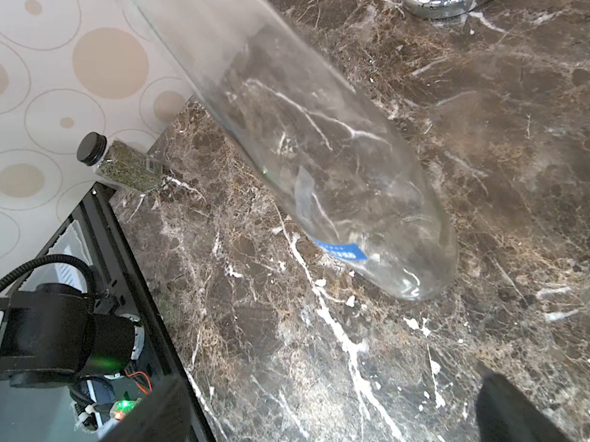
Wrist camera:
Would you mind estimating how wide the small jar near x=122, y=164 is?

The small jar near x=122, y=164: about 5.4 centimeters.

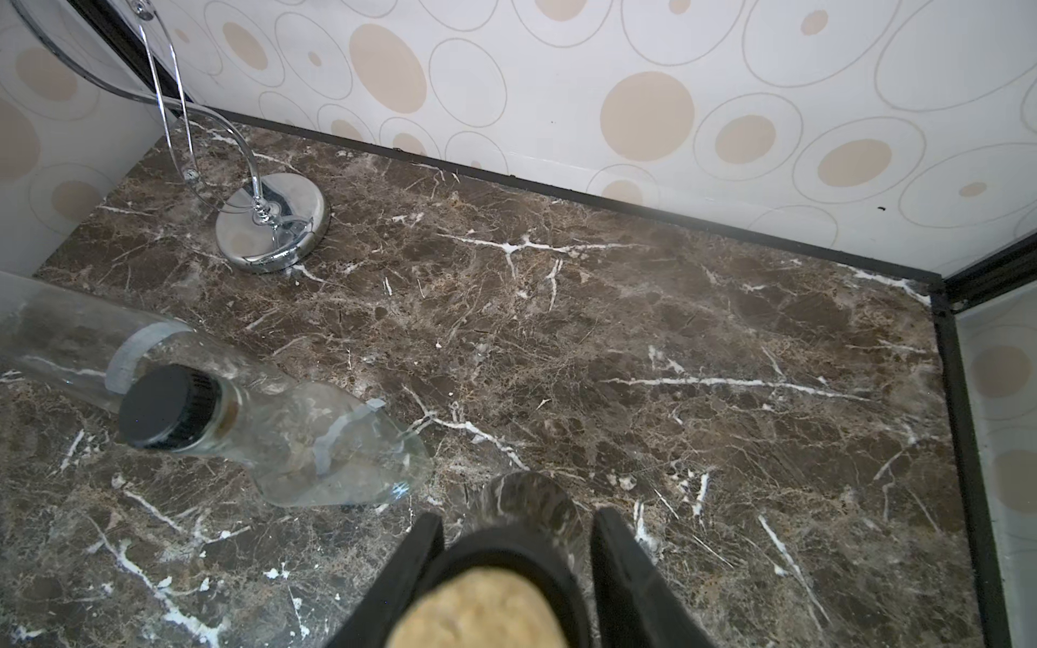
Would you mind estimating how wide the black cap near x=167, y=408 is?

The black cap near x=167, y=408: about 3.0 centimeters.

